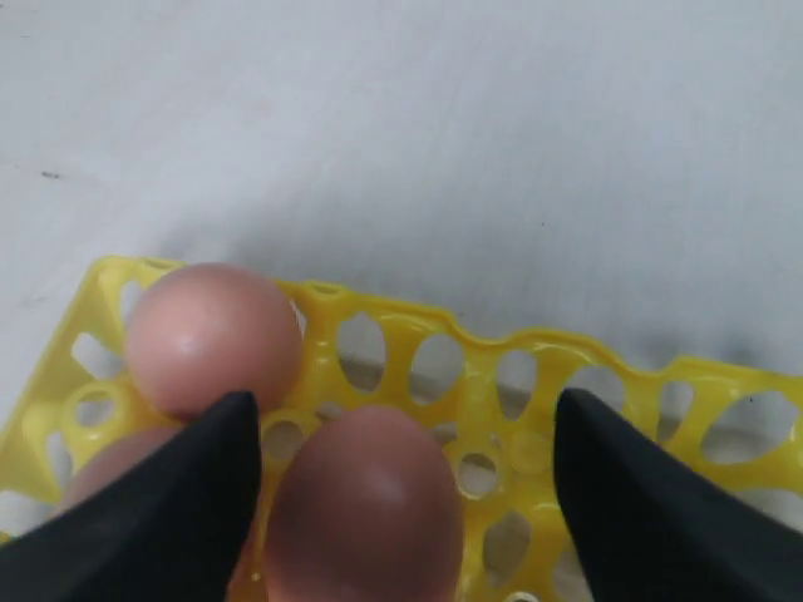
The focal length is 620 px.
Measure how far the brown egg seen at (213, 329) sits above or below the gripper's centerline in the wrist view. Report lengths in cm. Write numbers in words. One centimetre up.
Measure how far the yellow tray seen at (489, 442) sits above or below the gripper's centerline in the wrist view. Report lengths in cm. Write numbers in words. Three centimetres down.
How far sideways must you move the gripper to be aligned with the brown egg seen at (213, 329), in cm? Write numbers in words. Five centimetres left.
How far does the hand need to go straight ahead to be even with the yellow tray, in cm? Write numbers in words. Five centimetres.
